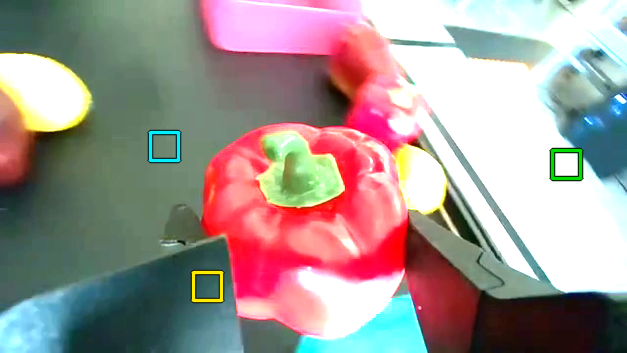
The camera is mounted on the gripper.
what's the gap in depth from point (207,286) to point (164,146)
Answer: The range offset of point (164,146) beyond point (207,286) is 0.208 meters.
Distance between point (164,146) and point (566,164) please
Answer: The estimated distance from point (566,164) to point (164,146) is 2.518 meters.
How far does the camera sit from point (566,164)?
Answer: The estimated depth of point (566,164) from the camera is 2.058 meters.
